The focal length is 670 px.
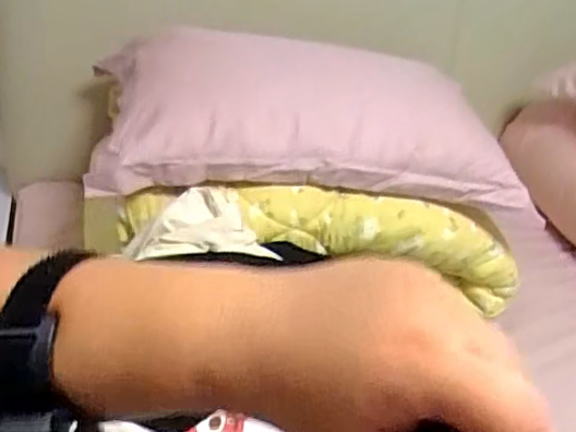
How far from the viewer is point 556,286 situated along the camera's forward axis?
4.384 ft

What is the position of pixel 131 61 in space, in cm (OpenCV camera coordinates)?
(-27.2, -26.8, 115.7)

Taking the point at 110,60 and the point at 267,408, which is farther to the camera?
the point at 110,60

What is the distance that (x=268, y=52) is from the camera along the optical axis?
1.142 m

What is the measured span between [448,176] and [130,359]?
3.006 ft

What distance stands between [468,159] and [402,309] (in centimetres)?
92.5

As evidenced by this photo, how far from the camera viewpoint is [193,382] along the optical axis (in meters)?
0.259

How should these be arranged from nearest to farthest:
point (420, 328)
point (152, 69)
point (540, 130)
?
1. point (420, 328)
2. point (152, 69)
3. point (540, 130)

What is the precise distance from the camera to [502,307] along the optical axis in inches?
47.83

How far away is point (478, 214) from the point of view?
1114mm

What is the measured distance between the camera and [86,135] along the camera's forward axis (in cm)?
143.8

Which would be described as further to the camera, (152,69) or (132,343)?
(152,69)

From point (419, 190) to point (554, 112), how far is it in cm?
51.8

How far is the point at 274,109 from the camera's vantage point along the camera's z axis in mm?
1169

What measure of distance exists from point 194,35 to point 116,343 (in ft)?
2.984

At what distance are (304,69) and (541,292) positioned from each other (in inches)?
25.05

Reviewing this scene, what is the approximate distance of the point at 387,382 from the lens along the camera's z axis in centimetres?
21.8

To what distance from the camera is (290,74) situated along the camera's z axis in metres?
1.170

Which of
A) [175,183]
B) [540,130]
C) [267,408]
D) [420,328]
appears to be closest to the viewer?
[420,328]

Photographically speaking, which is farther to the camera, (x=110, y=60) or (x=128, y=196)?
(x=110, y=60)

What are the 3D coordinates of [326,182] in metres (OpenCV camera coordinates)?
(0.060, -0.052, 1.041)

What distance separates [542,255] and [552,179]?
170 mm

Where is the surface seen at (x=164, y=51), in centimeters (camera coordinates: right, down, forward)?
(-20.5, -27.1, 110.2)
